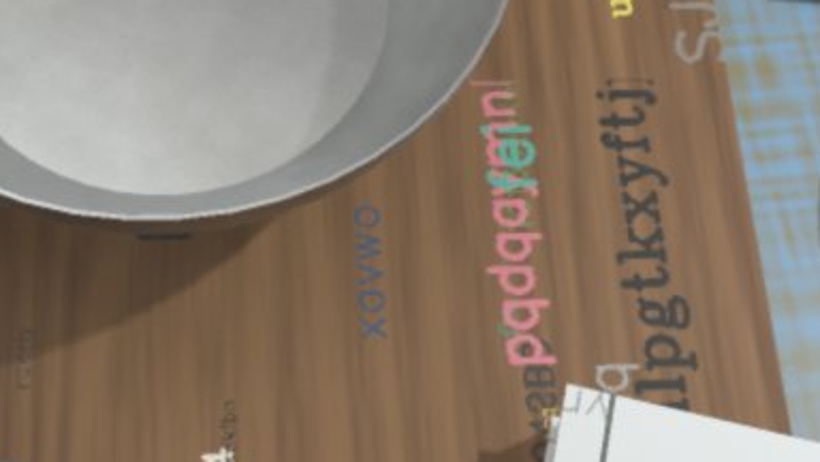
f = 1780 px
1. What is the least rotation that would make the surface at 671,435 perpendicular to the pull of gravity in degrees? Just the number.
0
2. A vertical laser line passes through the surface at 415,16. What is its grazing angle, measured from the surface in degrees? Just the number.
44
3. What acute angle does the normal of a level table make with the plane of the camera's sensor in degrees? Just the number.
64
